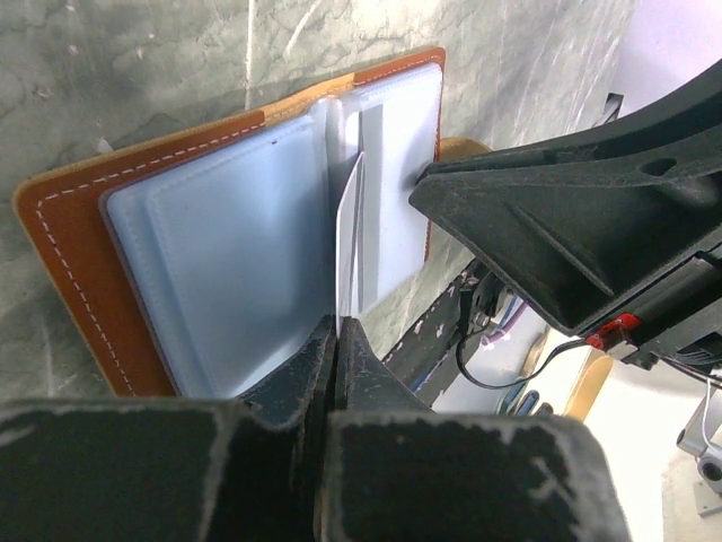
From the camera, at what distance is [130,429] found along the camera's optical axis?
0.032 m

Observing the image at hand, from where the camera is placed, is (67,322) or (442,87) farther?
(442,87)

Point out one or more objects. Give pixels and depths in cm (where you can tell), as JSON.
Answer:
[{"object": "silver-grey plastic card", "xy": [351, 226]}, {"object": "open brown leather wallet", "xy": [69, 236], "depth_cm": 8.9}]

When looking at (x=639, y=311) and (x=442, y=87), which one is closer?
(x=639, y=311)

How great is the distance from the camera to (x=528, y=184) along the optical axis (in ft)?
0.489

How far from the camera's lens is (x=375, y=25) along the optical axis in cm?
14.3

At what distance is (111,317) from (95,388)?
2.2 centimetres

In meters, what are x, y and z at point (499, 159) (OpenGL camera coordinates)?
(0.052, 0.043, -0.166)

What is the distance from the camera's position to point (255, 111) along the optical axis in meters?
0.115

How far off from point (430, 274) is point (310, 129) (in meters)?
0.151

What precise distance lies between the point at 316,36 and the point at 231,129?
4.1cm

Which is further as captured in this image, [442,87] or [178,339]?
[442,87]

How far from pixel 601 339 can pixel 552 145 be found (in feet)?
0.243

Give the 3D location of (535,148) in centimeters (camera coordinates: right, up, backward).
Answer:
(6.5, 4.7, -16.4)

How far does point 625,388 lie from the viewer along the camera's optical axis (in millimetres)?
862

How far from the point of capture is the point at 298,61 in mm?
123

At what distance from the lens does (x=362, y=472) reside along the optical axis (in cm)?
3.1

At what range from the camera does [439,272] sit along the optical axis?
270 millimetres
